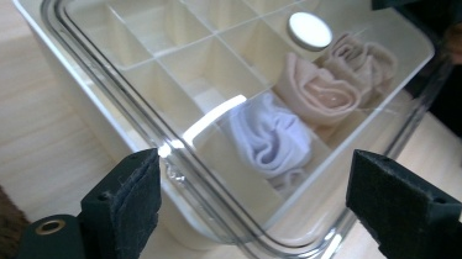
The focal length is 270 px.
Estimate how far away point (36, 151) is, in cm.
18.2
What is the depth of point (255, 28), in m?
0.248
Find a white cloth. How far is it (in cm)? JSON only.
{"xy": [268, 132], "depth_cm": 15.6}
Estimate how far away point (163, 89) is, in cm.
20.1
